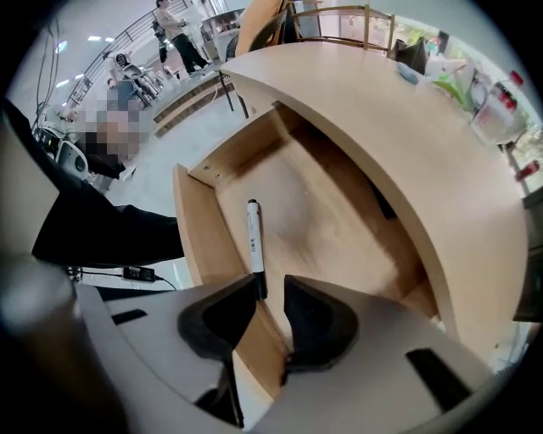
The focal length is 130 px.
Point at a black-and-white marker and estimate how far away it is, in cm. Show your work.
Pixel: (253, 219)
Edge pixels: (251, 199), (261, 300)
Span in the image = √((261 - 251)² + (300 - 199)²) = 101 px
True span ≈ 15.2 cm
Depth = focal length × true span / span in the image = 130 × 15.2 / 101 = 19.6 cm
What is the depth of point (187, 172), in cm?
19.2
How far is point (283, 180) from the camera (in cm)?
20.1
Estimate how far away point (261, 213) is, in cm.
20.1
